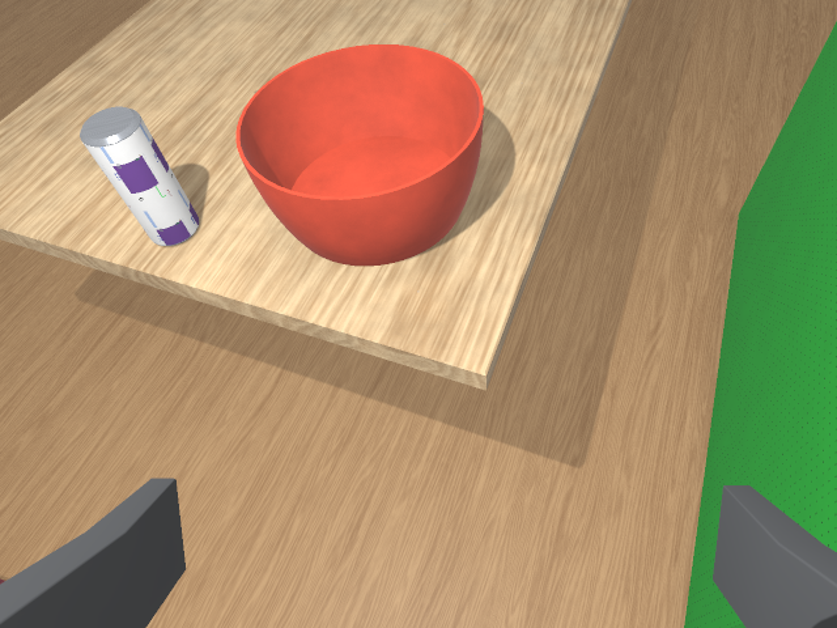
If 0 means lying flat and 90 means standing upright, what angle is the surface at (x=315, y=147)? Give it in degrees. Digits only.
72
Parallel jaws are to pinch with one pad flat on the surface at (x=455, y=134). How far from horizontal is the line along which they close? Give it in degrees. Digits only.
14
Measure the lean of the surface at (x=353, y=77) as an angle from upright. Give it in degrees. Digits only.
6
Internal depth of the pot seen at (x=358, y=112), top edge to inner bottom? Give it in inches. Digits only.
3.8
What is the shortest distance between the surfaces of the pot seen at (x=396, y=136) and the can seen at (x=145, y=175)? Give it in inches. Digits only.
3.0
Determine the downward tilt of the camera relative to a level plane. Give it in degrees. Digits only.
54
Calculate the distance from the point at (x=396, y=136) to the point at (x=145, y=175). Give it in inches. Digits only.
10.5
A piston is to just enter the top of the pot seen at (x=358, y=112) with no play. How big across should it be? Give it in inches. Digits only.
8.6
